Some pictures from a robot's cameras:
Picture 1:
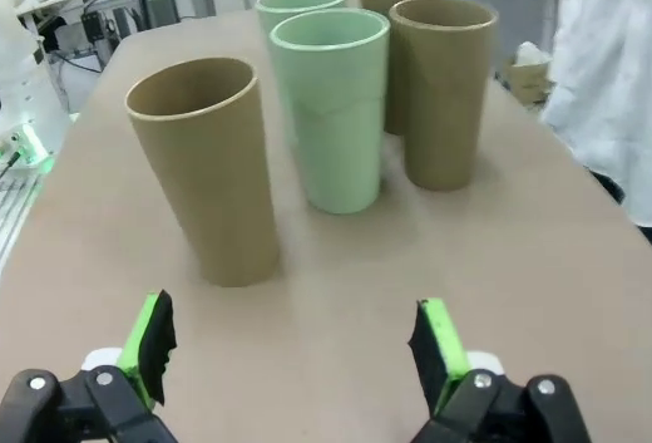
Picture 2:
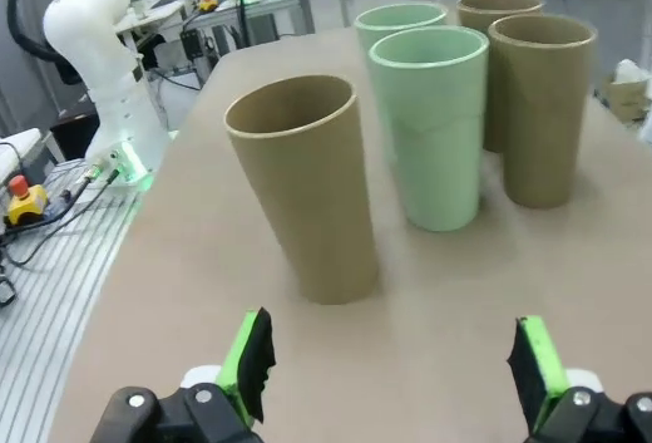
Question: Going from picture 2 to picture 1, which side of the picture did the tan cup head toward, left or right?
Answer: left

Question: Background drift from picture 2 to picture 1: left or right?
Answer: left

